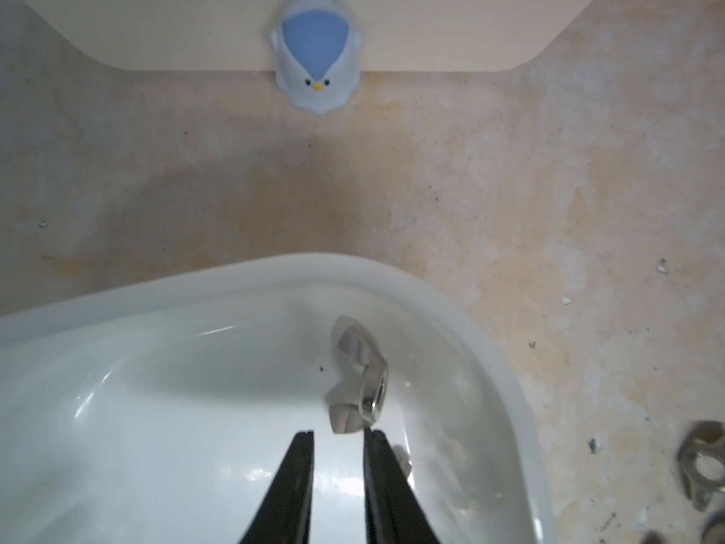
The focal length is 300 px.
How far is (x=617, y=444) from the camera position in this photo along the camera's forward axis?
14.1cm

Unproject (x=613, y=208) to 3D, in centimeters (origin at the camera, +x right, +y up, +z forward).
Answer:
(10.9, 2.6, 13.9)

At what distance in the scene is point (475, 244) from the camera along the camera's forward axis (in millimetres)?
133

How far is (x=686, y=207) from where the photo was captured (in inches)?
5.58

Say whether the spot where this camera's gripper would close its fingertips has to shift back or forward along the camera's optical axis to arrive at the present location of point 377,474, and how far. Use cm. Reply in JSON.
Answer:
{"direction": "back", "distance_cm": 2.0}

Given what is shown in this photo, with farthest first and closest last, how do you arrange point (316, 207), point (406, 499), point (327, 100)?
point (316, 207)
point (327, 100)
point (406, 499)

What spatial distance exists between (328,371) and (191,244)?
7.4 cm

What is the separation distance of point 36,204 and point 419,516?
0.169 m

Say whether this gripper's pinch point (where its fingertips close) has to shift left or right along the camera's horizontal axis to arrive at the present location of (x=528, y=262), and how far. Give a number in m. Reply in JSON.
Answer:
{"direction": "right", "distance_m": 0.076}

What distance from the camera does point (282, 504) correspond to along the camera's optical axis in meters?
0.064

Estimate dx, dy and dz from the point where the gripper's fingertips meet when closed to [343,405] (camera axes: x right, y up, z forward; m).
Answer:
(-0.003, -0.001, 0.030)

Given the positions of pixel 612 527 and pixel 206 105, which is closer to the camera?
pixel 206 105

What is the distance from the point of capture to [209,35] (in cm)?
9.8

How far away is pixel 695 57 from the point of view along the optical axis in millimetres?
141

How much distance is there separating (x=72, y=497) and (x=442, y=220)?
18.0cm

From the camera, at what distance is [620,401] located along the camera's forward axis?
141 mm

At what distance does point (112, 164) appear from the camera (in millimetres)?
118

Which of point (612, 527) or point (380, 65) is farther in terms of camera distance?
point (612, 527)

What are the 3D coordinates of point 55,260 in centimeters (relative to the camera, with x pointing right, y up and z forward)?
(-12.4, 0.4, 11.6)

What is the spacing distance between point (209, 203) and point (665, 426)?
0.219 meters

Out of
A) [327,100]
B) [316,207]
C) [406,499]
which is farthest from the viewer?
[316,207]

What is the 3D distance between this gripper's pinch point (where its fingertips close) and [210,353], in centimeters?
6.5

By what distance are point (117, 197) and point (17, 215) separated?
0.040 metres

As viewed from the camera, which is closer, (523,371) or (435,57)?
(435,57)

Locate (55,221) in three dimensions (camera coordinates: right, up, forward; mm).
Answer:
(-124, 19, 116)

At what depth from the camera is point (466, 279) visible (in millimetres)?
133

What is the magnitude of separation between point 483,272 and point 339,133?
0.270ft
